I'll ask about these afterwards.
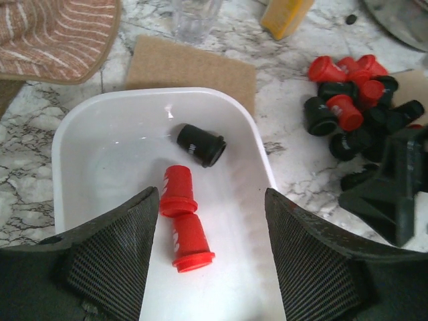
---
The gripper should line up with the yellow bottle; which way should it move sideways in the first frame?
right

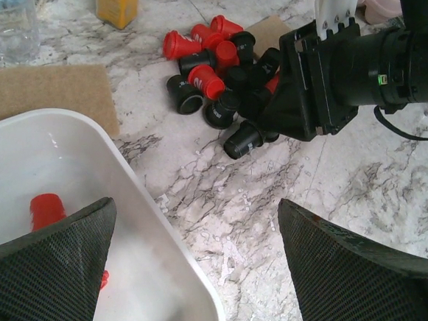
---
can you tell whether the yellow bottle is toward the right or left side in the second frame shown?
left

